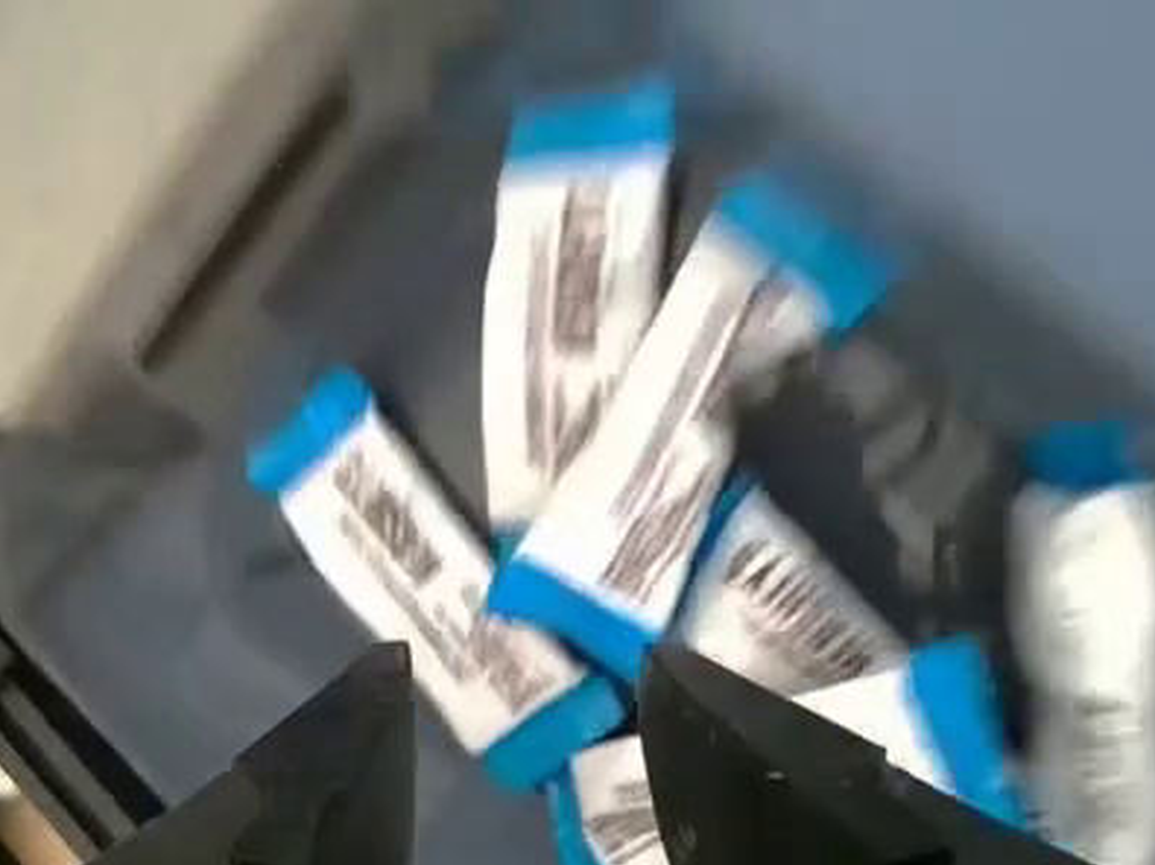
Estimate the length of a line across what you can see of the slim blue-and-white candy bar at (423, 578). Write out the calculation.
True size ≈ 9.0 cm
Edge pixels: (293, 417), (568, 758)
Size in pixels = √((568 − 293)² + (758 − 417)²) = 438 px
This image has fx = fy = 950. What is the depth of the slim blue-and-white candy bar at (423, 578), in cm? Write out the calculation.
Distance = focal length × true size ÷ size in pixels = 950 × 9.0 ÷ 438 = 19.5 cm
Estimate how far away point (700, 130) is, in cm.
18.2
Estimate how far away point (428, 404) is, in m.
0.201
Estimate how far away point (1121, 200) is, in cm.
16.2
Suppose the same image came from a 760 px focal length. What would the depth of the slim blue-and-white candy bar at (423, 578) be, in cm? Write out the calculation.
Distance = focal length × true size ÷ size in pixels = 760 × 9.0 ÷ 438 = 15.6 cm
